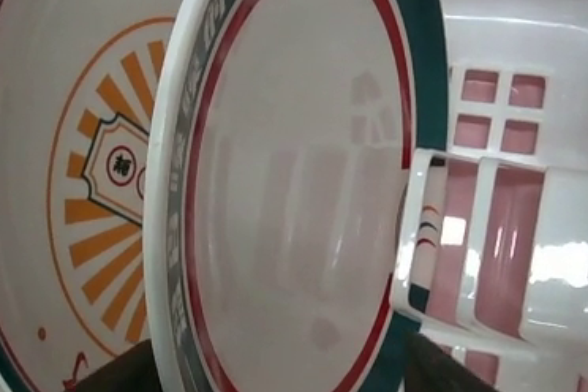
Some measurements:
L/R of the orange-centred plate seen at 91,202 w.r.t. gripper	left
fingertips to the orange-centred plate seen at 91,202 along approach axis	4.1 cm
